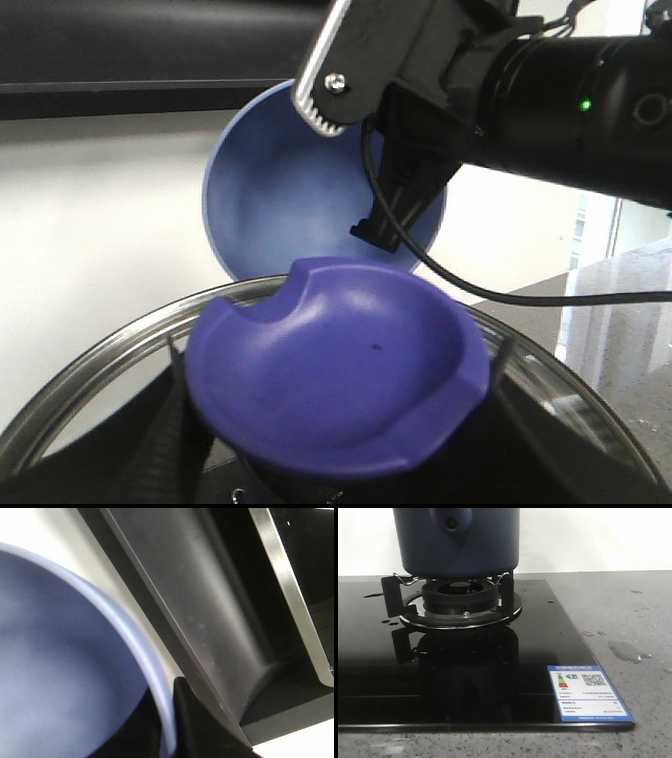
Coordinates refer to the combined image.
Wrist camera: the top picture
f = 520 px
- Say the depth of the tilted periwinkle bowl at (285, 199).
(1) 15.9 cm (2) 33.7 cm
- (2) 33.7 cm
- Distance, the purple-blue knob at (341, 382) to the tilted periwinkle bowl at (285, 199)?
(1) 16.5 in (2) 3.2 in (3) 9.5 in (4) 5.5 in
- (3) 9.5 in
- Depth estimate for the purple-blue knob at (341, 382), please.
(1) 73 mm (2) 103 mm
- (2) 103 mm
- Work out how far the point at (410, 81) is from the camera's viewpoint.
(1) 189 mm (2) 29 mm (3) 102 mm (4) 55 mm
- (1) 189 mm
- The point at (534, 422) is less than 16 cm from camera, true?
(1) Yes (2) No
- (1) Yes
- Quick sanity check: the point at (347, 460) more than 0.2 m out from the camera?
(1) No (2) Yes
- (1) No
